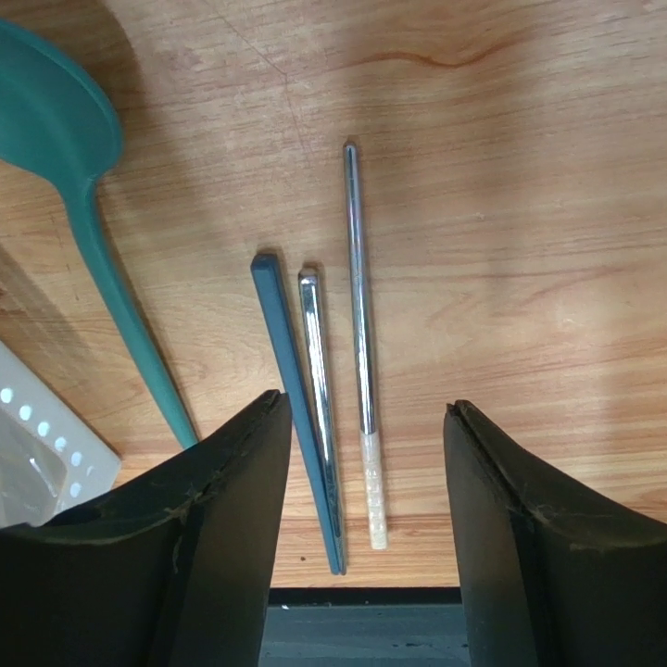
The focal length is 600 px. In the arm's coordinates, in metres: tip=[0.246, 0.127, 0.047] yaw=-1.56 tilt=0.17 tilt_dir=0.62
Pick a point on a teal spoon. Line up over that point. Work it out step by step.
Teal spoon: at (19, 105)
Spot straight below the gripper: (378, 309)
Offset right in the picture ≈ -0.077 m
Offset up in the picture ≈ 0.064 m
Picture right, in the arm's axes = (cos(yaw), sin(yaw)) = (cos(-1.56), sin(-1.56)) = (0.011, -1.000)
Picture up, in the arm's axes = (-sin(yaw), cos(yaw)) = (1.000, 0.011)
Move = offset right * picture right + offset up * picture up = -0.077 * (0.011, -1.000) + 0.064 * (1.000, 0.011) = (0.063, 0.078) m
Target = tip + move = (0.246, 0.127) + (0.063, 0.078) = (0.309, 0.205) m
Distance to move = sqrt(0.063^2 + 0.078^2) = 0.100 m
Lined up before the move (within 0.02 m)? 0.100 >= 0.02, so no
